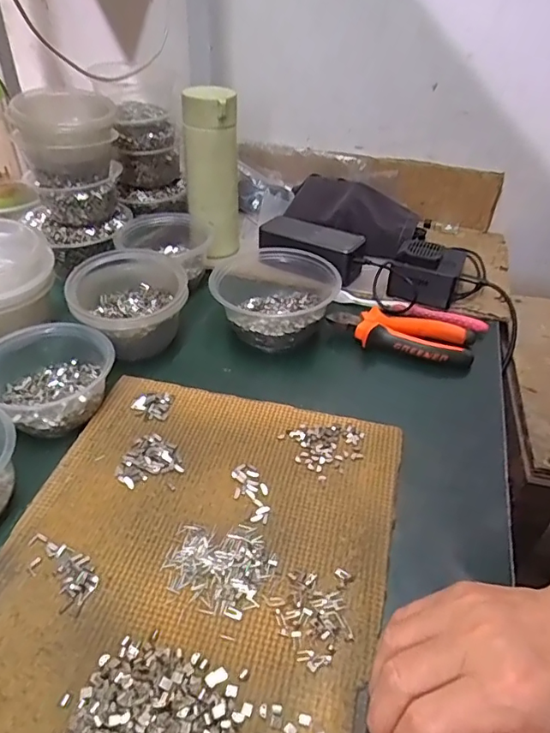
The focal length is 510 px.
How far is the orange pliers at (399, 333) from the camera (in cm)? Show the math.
Edges: (326, 316), (471, 345)
Physical span across the line of sight ≈ 16.1 cm
Span in the image = √((471 − 326)² + (345 − 316)²) = 148 px
Distance = focal length × physical span ÷ span in the image = 510 × 16.1 ÷ 148 = 55.5 cm
